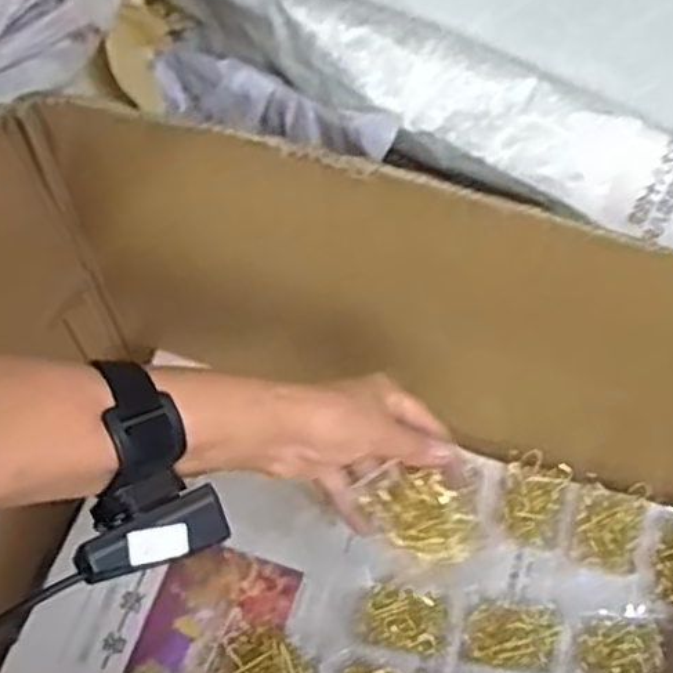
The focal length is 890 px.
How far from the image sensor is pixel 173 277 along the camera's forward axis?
64.7 cm

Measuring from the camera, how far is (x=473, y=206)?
494 mm

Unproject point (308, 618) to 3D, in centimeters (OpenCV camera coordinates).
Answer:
(-2.1, 22.0, 67.4)

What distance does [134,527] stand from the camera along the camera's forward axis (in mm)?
429

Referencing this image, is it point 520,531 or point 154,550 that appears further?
point 520,531

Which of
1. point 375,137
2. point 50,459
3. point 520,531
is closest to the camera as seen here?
point 50,459

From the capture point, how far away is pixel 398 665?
0.64 metres

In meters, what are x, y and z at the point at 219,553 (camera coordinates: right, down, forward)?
(-0.088, 0.168, 0.678)

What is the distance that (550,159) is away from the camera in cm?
57.9

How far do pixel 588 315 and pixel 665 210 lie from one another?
0.317 ft

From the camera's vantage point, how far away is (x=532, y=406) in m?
0.67

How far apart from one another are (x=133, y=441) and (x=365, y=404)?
0.446 feet

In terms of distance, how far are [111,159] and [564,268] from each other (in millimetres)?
269

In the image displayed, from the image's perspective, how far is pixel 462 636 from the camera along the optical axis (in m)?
0.65

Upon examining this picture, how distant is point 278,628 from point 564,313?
31.4 centimetres

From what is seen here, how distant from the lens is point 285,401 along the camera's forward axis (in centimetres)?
47.1

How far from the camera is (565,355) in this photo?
23.67 inches

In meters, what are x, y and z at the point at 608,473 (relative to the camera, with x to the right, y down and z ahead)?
(0.223, 0.113, 0.699)

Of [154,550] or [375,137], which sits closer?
[154,550]

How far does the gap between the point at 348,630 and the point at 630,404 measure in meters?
0.27

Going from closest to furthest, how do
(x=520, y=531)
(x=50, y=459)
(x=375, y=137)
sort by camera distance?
(x=50, y=459), (x=375, y=137), (x=520, y=531)

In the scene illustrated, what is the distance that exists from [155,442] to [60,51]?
0.851 ft

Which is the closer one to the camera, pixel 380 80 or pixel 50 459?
pixel 50 459
